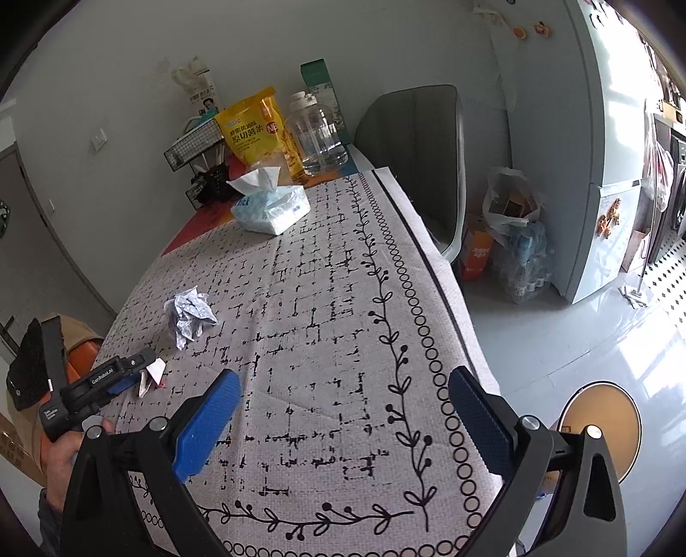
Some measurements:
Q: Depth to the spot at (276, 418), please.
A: 19.1 centimeters
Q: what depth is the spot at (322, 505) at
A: 13.1 centimeters
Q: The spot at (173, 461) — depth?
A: 5.4 centimeters
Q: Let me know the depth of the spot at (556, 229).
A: 80.2 centimeters
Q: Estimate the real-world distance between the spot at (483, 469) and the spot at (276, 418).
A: 15.8 centimeters
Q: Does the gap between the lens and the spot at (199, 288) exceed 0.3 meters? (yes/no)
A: yes
